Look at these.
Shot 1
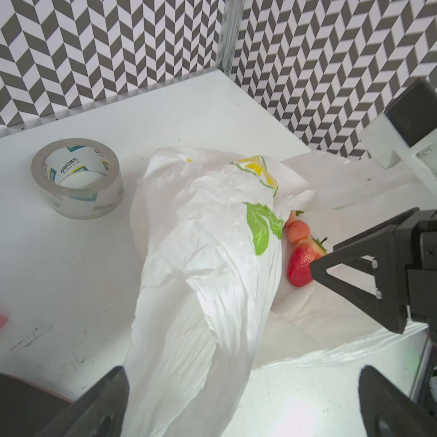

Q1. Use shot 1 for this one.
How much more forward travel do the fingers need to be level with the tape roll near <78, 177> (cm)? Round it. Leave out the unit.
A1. 32

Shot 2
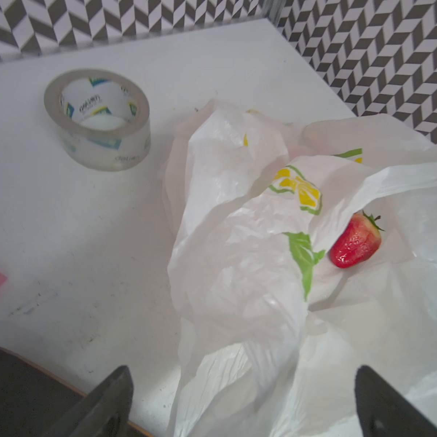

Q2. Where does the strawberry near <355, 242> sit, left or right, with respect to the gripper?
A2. right

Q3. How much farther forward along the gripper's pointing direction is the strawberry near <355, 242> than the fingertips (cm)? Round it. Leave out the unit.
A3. 21

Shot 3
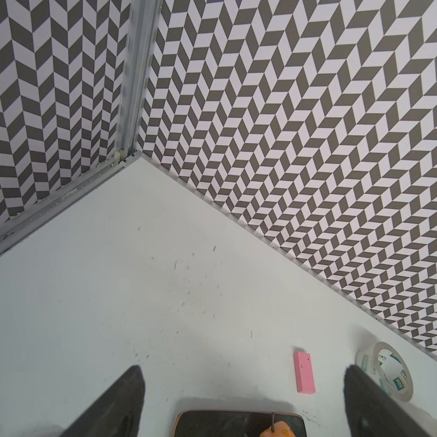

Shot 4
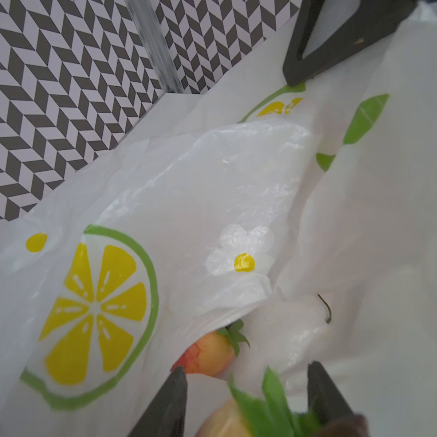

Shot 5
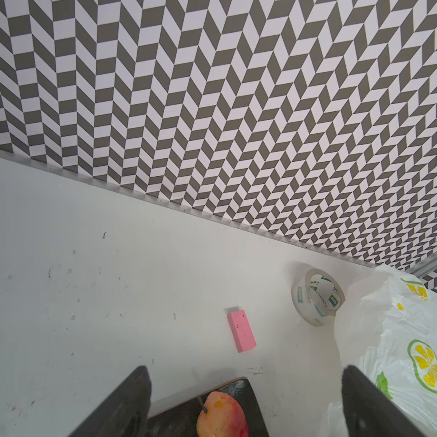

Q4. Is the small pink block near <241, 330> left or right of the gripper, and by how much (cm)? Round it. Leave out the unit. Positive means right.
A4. 1

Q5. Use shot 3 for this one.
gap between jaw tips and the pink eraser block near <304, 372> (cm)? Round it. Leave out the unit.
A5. 40

